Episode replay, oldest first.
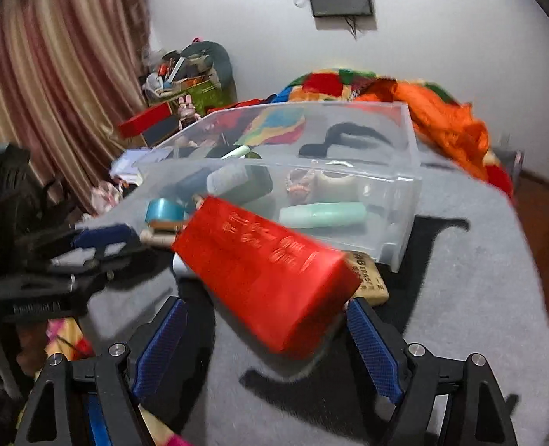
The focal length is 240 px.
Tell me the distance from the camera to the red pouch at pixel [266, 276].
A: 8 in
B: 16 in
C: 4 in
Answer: C
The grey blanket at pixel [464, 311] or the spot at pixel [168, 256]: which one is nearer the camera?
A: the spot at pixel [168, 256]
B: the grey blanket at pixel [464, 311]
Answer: B
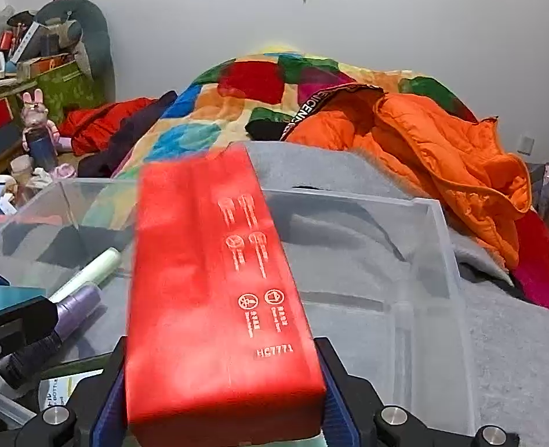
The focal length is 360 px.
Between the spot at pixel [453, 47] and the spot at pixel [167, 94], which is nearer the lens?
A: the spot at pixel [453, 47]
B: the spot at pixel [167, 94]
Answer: B
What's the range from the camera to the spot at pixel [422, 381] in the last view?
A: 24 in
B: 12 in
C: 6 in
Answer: C
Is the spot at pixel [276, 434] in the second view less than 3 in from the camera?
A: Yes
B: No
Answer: B
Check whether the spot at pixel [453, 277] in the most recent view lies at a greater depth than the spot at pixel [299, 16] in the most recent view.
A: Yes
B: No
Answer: B
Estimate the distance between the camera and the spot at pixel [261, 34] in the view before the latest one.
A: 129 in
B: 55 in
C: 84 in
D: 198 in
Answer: B
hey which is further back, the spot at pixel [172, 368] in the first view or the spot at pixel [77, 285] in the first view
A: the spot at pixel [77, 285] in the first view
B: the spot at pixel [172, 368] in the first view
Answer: B
